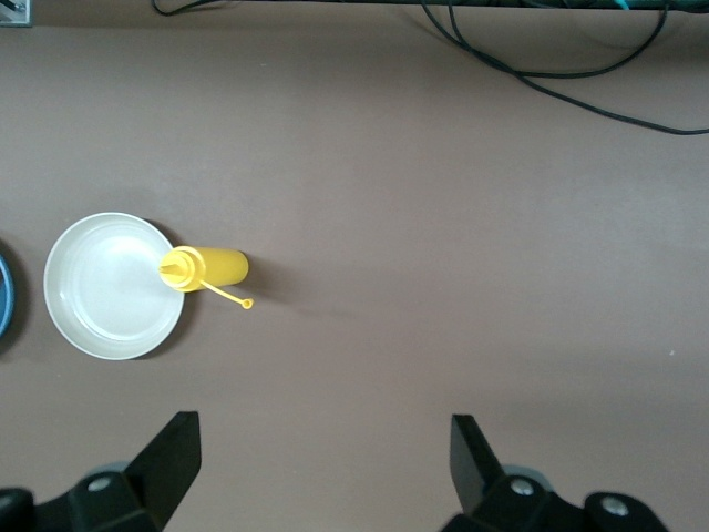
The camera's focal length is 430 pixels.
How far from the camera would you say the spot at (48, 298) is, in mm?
about 575 mm
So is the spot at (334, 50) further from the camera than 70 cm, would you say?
no
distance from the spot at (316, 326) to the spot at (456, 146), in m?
about 0.297 m
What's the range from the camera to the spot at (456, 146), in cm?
about 55.0 cm
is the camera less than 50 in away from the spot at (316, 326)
yes
